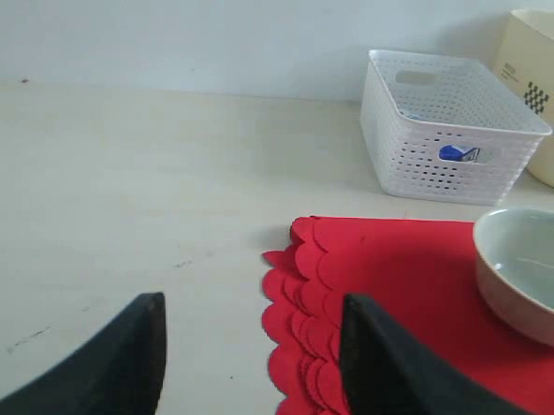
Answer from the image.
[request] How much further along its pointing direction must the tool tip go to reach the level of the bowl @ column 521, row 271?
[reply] 9.5 inches
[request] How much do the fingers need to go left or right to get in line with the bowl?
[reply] 8.7 inches right
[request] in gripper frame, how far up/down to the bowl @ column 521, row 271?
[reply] 4.6 inches down
